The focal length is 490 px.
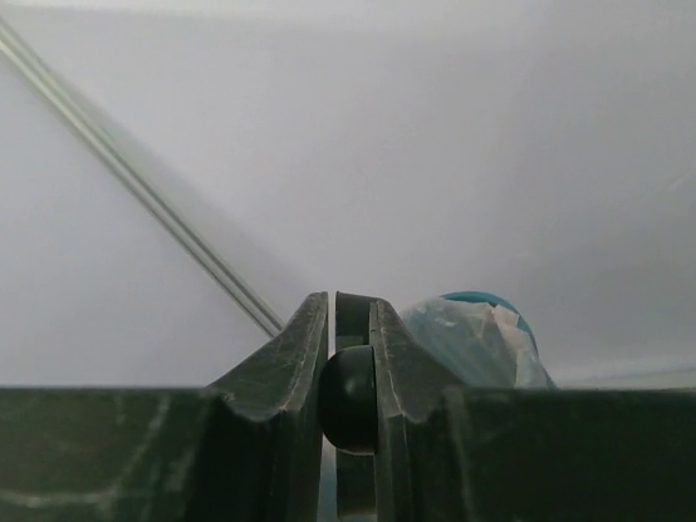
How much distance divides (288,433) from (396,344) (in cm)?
4.4

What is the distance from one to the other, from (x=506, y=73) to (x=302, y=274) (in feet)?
1.492

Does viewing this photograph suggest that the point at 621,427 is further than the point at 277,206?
No

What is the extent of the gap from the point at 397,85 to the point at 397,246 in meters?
0.217

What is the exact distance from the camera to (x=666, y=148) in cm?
40.4

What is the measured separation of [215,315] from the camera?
0.854 m

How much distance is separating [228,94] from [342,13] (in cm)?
20.5

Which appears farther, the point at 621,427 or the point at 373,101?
the point at 373,101

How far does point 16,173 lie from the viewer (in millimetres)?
713

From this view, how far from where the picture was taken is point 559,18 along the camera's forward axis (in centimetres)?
38.1

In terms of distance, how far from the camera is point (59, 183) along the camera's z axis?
2.447 ft

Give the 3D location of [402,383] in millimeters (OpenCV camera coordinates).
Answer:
(9, 20, 82)

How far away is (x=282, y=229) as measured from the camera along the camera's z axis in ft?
2.409

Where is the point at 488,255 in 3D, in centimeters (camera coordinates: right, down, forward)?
(16.4, -0.7, 57.5)

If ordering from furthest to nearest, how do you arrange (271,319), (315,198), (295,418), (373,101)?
(271,319) > (315,198) > (373,101) > (295,418)

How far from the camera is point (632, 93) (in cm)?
39.0

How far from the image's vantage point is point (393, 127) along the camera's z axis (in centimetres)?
52.5
